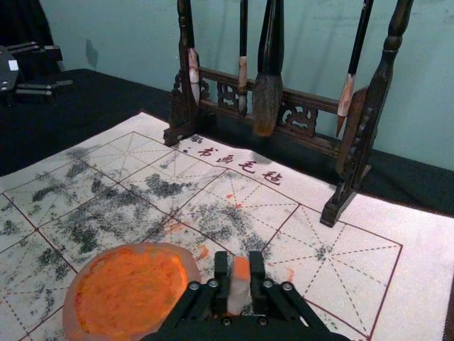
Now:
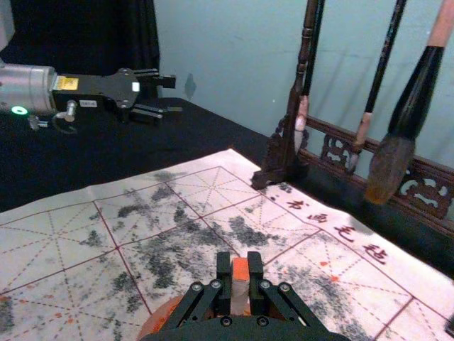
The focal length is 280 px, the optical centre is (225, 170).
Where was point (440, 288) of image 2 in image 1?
[320, 192]
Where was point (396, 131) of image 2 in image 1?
[263, 70]
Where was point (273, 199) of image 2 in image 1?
[185, 151]
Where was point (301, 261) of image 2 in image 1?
[209, 199]
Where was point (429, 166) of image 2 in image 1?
[295, 95]
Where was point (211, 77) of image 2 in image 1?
[110, 41]
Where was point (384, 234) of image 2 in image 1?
[279, 160]
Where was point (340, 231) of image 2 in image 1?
[243, 166]
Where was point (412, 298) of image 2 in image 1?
[299, 205]
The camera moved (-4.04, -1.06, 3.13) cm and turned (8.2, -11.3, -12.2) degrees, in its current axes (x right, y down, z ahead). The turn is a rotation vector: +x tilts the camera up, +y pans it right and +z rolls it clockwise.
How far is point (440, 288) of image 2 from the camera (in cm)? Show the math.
Same point in image 1: (320, 192)
Lens distortion: small
Without the rotation = (320, 192) rotated by (-8.2, 11.3, 12.2) degrees = (378, 266)
Shift in x = 378 - 440 = -62 px
Pixels from centre = 378 - 225 = 153 px
Depth = (focal length * move right - pixels from centre * move ahead) / shift = (280 * (-4.04) - 153 * 3.13) / (-62) = (-1131.2 - 478.89) / (-62) = -1610.09 / (-62) = 26.0 cm
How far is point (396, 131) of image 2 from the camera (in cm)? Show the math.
Same point in image 1: (263, 70)
Lens distortion: small
Without the rotation = (263, 70) rotated by (-8.2, 11.3, 12.2) degrees = (335, 125)
Shift in x = 335 - 396 = -61 px
Pixels from centre = 335 - 225 = 110 px
Depth = (focal length * move right - pixels from centre * move ahead) / shift = (280 * (-4.04) - 110 * 3.13) / (-61) = (-1131.2 - 344.3) / (-61) = -1475.5 / (-61) = 24.2 cm
